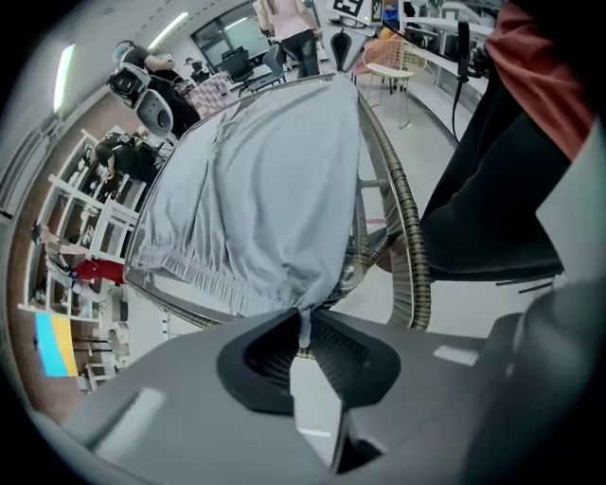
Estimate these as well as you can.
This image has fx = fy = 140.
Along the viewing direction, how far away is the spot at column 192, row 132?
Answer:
Approximately 15.2 in
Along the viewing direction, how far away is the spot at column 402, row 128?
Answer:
Approximately 38.7 in
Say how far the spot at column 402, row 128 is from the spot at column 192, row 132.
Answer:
Approximately 64.4 in
